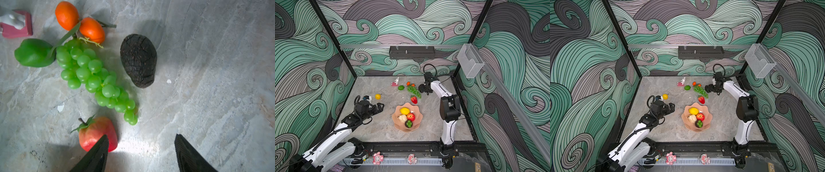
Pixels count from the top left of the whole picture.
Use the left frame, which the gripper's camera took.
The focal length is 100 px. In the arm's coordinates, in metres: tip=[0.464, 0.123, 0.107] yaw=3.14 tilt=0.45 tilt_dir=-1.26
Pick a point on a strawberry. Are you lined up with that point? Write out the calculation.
Strawberry: at (96, 132)
Spot straight below the gripper: (147, 110)
Gap right in the image ≈ -0.081 m
Gap up in the image ≈ -0.026 m
Image right, in the arm's axes = (cos(yaw), sin(yaw)) = (cos(3.14), sin(3.14)) = (-1.000, 0.002)
Image up, in the arm's axes = (-sin(yaw), cos(yaw)) = (-0.002, -1.000)
Move = gap right * image right + gap up * image up = -0.081 * (-1.000, 0.002) + (-0.026) * (-0.002, -1.000) = (0.081, 0.026) m
New position = tip + move = (0.464, 0.123) + (0.081, 0.026) = (0.545, 0.149) m
Distance to move = sqrt(0.081^2 + 0.026^2) = 0.085 m
Lined up (within 0.02 m)? 0.085 >= 0.02, so no
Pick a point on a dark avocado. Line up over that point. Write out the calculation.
Dark avocado: at (138, 60)
Spot straight below the gripper: (147, 110)
Gap right in the image ≈ -0.008 m
Gap up in the image ≈ 0.080 m
Image right, in the arm's axes = (cos(yaw), sin(yaw)) = (cos(3.14), sin(3.14)) = (-1.000, 0.002)
Image up, in the arm's axes = (-sin(yaw), cos(yaw)) = (-0.002, -1.000)
Move = gap right * image right + gap up * image up = -0.008 * (-1.000, 0.002) + 0.080 * (-0.002, -1.000) = (0.008, -0.080) m
New position = tip + move = (0.464, 0.123) + (0.008, -0.080) = (0.472, 0.043) m
Distance to move = sqrt(0.008^2 + (-0.080)^2) = 0.080 m
Lined up before moving (within 0.02 m)? 0.080 >= 0.02, so no
